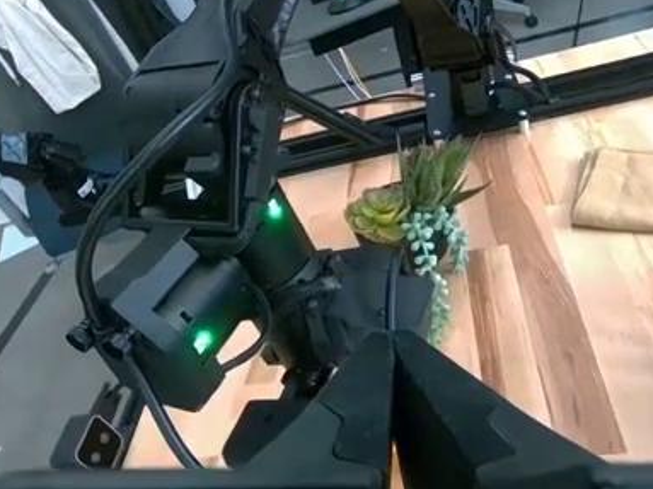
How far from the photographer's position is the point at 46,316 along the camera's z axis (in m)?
2.36

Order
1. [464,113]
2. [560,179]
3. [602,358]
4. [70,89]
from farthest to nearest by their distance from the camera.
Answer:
1. [70,89]
2. [464,113]
3. [560,179]
4. [602,358]

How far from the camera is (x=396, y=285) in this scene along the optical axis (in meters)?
0.31

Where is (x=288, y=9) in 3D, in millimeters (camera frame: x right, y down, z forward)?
(-17, -109, 259)

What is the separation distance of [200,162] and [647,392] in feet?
1.14

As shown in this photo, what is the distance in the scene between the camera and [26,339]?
2.28m

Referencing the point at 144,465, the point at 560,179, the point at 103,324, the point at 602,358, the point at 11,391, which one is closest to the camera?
the point at 103,324

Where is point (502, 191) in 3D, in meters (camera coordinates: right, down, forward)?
(0.196, -0.059, 0.613)

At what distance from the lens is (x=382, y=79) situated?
107.01 inches

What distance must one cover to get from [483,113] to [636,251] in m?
0.29

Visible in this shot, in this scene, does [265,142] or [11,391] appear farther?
[11,391]

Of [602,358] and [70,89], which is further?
[70,89]

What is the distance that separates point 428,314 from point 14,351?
7.729ft

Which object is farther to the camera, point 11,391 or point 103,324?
point 11,391

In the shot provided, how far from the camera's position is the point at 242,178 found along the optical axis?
249 mm

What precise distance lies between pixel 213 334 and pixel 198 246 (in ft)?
0.14

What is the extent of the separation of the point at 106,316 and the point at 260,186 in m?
0.09

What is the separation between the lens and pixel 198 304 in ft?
0.82

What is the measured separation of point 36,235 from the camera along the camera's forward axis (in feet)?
5.47

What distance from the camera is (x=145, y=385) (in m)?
0.25

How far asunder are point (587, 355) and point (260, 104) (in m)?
0.33

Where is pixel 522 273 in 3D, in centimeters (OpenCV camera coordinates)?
(18.3, 2.7, 51.1)

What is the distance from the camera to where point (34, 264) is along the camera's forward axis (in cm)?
274.1
